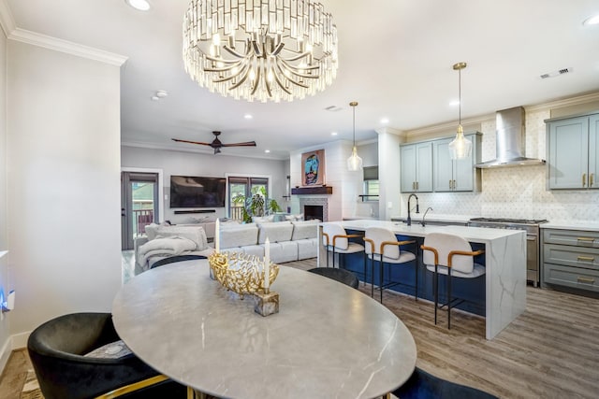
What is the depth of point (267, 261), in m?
1.311
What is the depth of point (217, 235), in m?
1.941
